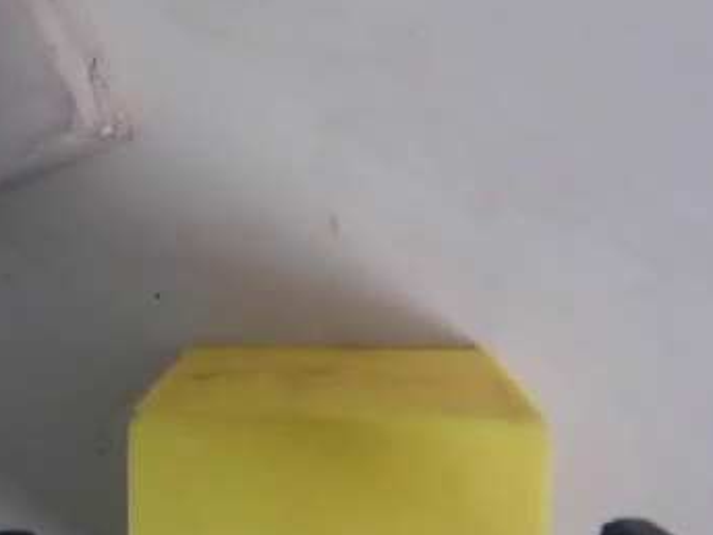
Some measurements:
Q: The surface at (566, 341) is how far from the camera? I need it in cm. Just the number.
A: 20.4
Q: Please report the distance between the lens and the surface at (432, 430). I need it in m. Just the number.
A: 0.142
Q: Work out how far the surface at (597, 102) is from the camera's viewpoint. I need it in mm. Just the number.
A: 201
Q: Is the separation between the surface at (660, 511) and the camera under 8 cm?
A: no
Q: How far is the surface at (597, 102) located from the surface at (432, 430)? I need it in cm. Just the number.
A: 8.8
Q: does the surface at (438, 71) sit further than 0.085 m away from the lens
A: yes
